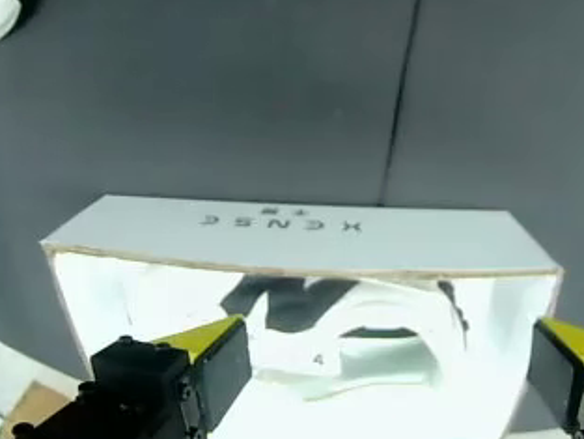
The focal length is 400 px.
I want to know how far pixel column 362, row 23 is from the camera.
0.262 m

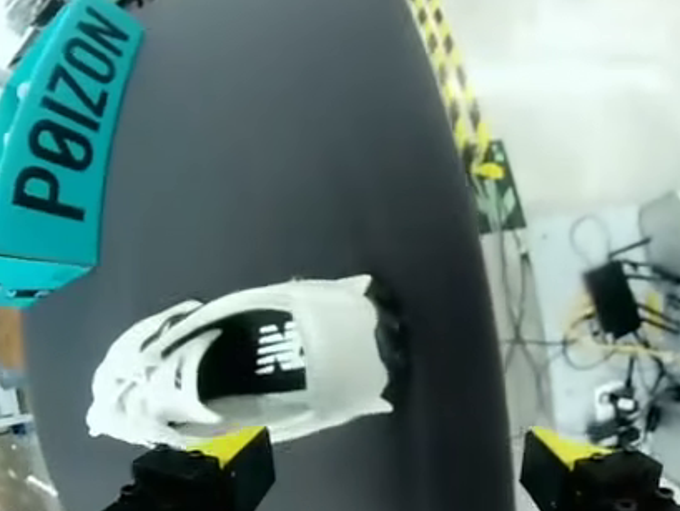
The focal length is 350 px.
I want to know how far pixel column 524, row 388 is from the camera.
0.783 m

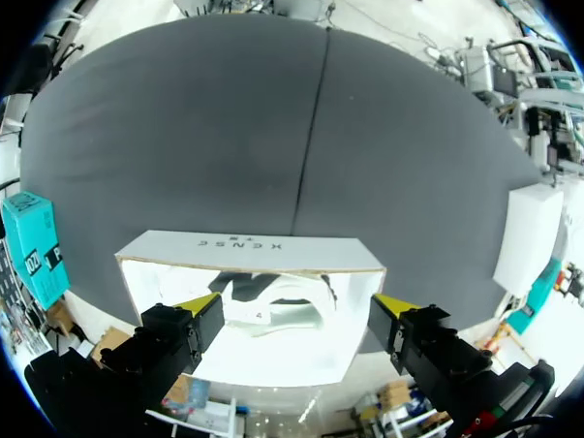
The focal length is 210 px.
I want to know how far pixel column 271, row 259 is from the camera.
0.249 m

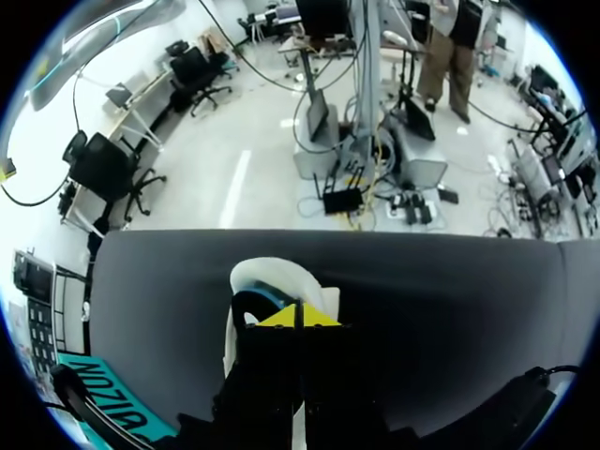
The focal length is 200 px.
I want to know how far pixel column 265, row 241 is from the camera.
0.257 m

